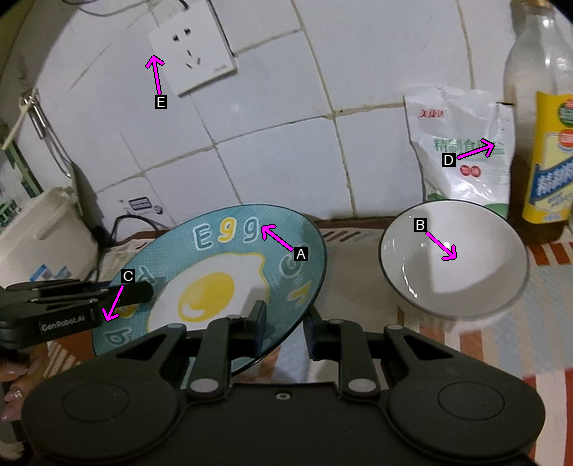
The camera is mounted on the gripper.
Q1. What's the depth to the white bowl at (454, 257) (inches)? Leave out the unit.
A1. 7.7

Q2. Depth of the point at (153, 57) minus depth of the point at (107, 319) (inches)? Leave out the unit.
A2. 2.5

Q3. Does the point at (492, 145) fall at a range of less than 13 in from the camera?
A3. Yes

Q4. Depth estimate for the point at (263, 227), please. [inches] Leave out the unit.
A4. 8.8

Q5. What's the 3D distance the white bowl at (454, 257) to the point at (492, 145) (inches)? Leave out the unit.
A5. 4.5

